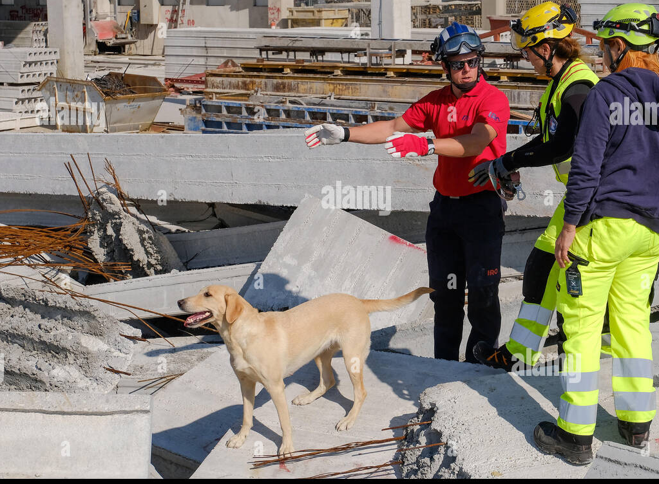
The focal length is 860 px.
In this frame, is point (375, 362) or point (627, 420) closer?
point (627, 420)

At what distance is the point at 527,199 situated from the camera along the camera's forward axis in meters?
6.30

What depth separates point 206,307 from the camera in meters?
3.63

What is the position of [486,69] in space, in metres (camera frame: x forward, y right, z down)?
(11.16, 2.05, -2.27)

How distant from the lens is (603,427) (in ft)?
12.0

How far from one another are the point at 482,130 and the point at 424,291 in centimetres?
85

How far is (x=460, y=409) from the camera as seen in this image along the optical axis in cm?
379

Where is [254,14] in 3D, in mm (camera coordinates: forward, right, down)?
(28975, -2524, -7697)

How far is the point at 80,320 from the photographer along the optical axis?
4.97 m

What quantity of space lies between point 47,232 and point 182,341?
2084 millimetres

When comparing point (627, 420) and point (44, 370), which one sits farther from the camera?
point (44, 370)

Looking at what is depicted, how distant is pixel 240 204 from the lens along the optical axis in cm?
767

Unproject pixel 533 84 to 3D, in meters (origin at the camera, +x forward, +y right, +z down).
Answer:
(9.19, 2.20, -1.70)

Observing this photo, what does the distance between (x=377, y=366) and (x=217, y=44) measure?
13966 millimetres

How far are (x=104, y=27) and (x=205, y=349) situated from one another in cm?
2616

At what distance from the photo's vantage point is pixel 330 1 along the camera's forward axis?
3988 cm

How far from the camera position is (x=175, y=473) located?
439 cm

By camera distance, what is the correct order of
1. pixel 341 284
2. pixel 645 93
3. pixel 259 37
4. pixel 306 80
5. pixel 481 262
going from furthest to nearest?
pixel 259 37 → pixel 306 80 → pixel 341 284 → pixel 481 262 → pixel 645 93

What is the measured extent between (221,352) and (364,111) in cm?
537

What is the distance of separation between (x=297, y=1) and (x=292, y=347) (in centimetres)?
3828

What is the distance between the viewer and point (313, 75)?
36.3 feet
